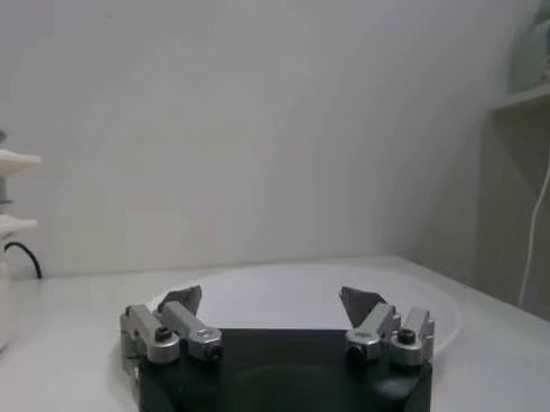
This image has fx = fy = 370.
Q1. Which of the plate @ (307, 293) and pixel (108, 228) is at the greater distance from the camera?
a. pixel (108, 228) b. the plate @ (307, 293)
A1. a.

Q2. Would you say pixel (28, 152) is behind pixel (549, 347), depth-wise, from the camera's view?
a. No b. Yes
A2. b.

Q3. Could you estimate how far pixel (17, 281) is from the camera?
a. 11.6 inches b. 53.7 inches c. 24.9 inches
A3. c.

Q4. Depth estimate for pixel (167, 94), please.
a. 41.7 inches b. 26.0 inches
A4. b.

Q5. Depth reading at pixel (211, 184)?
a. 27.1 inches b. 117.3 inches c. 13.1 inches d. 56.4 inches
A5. a.

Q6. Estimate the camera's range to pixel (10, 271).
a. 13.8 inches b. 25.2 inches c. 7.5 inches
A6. b.

